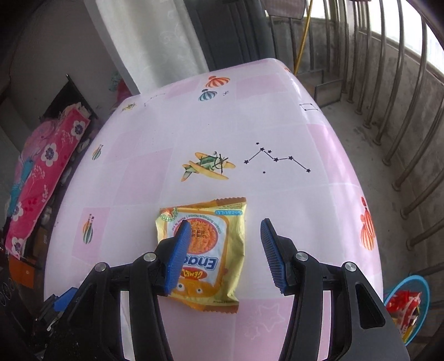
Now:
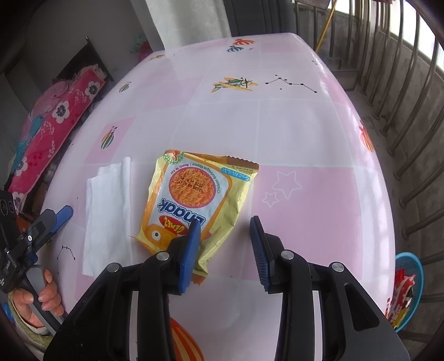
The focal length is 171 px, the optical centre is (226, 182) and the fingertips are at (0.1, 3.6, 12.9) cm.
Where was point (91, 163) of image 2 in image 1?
[79, 258]
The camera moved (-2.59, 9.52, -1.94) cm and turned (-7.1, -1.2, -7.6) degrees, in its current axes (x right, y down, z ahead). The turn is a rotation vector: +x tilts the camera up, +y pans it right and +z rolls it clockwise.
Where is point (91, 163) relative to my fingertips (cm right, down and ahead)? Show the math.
Same point in image 1: (79, 258)
Lens distortion: too large to triangulate
Depth ≈ 20.7 cm
Right of the camera ≈ -21.4 cm
Down from the camera ≈ -3.1 cm
Offset = (right, down, depth) − fingertips = (-21.4, -3.1, 20.7) − (0.1, 3.6, 12.9) = (-21.5, -6.7, 7.8) cm
Would closing now pinch that exact spot? no
